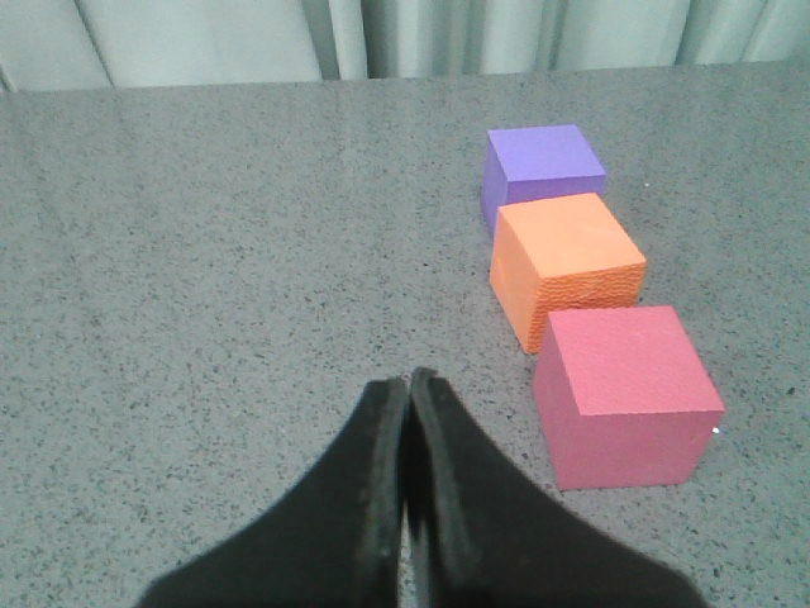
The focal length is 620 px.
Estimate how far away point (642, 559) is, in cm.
6.3
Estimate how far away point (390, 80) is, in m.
0.604
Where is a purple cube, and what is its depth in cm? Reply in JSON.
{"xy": [535, 164], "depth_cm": 38.6}
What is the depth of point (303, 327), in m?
0.366
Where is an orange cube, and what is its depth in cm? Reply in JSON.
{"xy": [563, 256], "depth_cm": 32.0}
